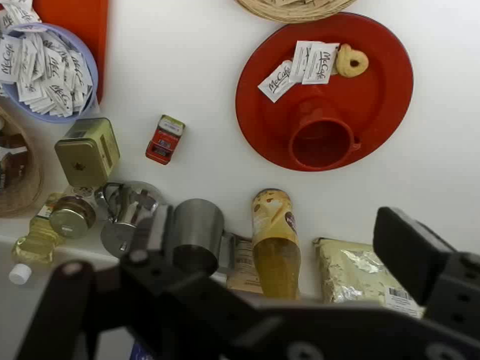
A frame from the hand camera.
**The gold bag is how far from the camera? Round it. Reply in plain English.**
It's about 70 cm away.

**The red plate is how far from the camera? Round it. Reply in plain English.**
It's about 55 cm away.

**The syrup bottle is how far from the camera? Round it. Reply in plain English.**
It's about 57 cm away.

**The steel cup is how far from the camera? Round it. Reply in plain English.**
It's about 67 cm away.

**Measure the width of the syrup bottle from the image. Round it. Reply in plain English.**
About 7 cm across.

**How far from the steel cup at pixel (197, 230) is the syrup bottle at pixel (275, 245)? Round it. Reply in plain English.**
That's roughly 16 cm.

